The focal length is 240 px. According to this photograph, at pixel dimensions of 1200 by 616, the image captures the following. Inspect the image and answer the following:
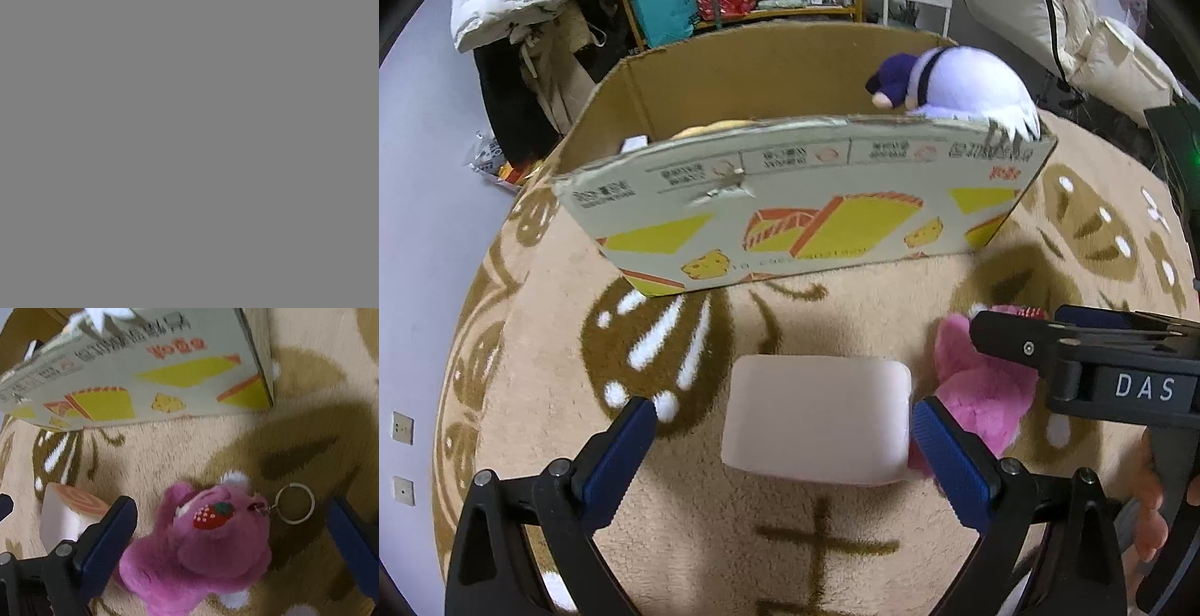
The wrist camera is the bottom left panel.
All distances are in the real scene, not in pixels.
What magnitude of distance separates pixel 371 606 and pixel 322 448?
4.28 inches

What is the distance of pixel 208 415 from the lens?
16.7cm

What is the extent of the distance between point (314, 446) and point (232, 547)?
0.258 ft

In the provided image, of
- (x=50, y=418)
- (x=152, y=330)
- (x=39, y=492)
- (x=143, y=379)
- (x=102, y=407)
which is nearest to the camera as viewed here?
(x=152, y=330)

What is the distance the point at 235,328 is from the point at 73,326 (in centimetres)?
6.4

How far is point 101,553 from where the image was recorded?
0.284ft

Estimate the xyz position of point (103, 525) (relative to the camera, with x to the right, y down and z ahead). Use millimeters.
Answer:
(-36, 27, 96)

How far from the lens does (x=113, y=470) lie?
0.679ft

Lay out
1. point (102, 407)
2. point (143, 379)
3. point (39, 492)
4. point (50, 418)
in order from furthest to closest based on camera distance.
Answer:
point (39, 492) → point (50, 418) → point (102, 407) → point (143, 379)

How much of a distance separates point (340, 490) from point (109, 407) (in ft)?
0.528

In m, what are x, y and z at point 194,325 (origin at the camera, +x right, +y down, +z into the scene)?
(0.001, -0.049, 0.079)

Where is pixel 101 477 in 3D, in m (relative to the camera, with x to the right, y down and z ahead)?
(-0.081, 0.016, 0.213)

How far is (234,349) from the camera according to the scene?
0.092m

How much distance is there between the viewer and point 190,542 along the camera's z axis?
0.379ft

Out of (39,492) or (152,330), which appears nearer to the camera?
(152,330)

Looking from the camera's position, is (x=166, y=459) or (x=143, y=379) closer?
(x=143, y=379)

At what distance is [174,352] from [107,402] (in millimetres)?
76

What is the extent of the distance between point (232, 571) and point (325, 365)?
0.143 meters

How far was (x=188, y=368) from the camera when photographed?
0.357ft

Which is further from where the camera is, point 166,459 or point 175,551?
point 166,459

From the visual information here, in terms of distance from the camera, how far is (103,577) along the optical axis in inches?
3.35

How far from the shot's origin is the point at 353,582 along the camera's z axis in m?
0.108

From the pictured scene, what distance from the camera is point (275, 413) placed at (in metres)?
0.150
